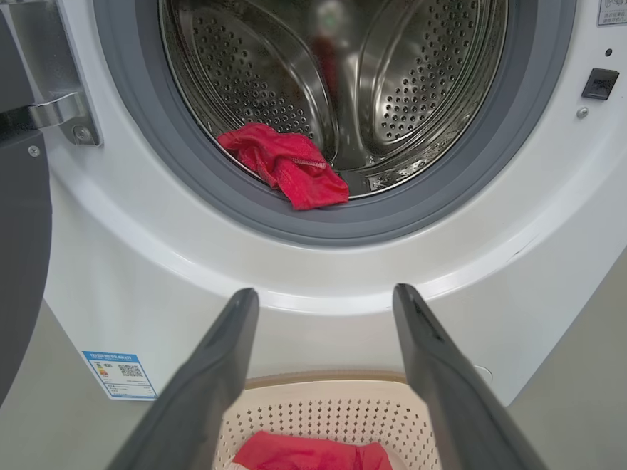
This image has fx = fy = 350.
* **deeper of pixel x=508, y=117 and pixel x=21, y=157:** pixel x=508, y=117
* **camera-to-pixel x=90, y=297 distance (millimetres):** 337
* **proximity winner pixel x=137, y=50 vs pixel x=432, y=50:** pixel x=137, y=50
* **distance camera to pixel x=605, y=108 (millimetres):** 247
